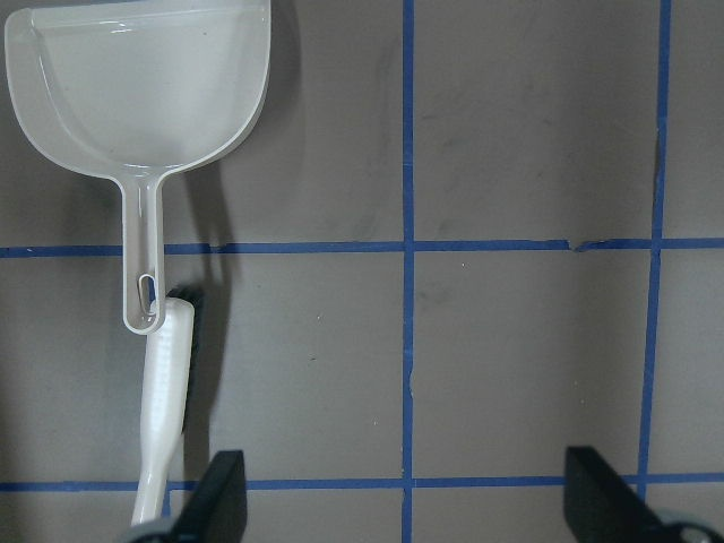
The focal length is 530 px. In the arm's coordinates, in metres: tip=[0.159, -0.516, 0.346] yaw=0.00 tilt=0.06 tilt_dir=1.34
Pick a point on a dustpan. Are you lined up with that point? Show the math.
Dustpan: at (136, 91)
Going straight down, the gripper lands at: (375, 316)
Gap right in the picture ≈ -0.213 m
Gap up in the picture ≈ 0.215 m
Picture right, in the arm's axes = (cos(yaw), sin(yaw)) = (cos(0.00), sin(0.00)) = (1.000, 0.000)
Picture up, in the arm's axes = (-sin(yaw), cos(yaw)) = (0.000, 1.000)
Move = gap right × picture right + gap up × picture up = -0.213 × (1.000, 0.000) + 0.215 × (0.000, 1.000) = (-0.213, 0.215) m
New position = tip + move = (0.159, -0.516) + (-0.213, 0.215) = (-0.054, -0.301) m
Length of the move = √((-0.213)² + 0.215²) = 0.303 m
Lined up (within 0.02 m)? 0.303 ≥ 0.02, so no
